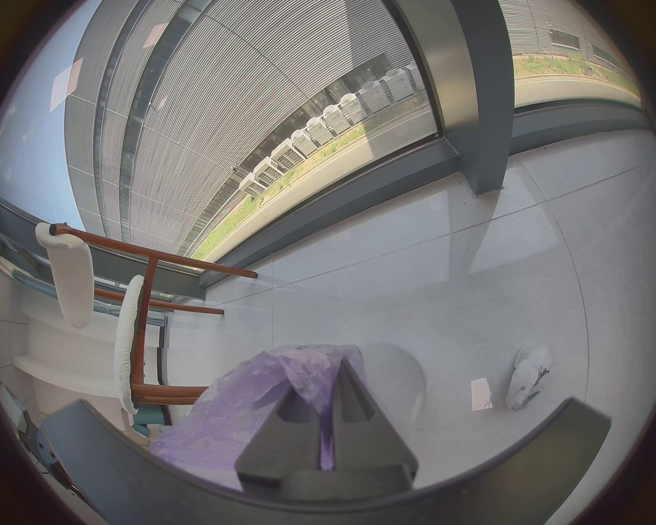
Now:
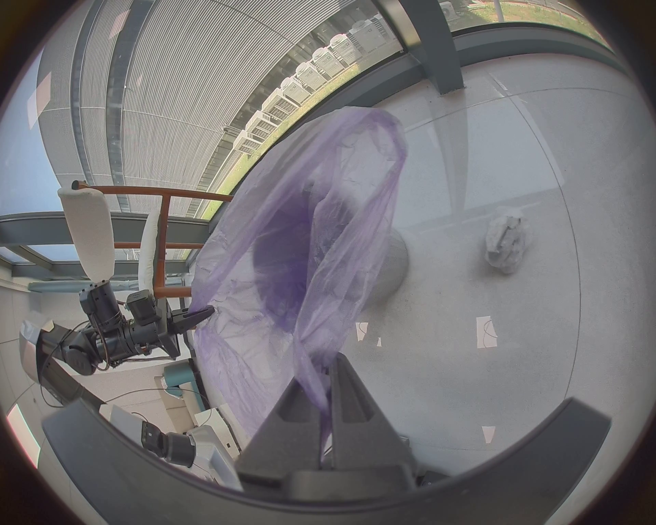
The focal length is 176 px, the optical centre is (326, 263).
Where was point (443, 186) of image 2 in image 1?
[472, 314]
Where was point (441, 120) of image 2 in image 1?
[477, 230]
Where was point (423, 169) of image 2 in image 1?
[452, 291]
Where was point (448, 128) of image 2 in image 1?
[484, 242]
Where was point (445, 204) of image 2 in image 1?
[472, 335]
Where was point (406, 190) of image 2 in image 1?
[431, 314]
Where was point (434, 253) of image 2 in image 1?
[453, 386]
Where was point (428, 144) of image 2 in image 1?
[461, 259]
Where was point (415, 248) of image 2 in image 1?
[433, 379]
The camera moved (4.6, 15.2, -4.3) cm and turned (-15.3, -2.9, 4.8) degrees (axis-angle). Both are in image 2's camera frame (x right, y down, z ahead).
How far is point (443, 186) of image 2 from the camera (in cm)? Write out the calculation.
In image 1: (472, 314)
Lens distortion: too large to triangulate
Estimated depth ~ 29.2 cm
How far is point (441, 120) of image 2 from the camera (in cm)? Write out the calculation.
In image 1: (477, 230)
Lens distortion: too large to triangulate
Estimated depth ~ 26.9 cm
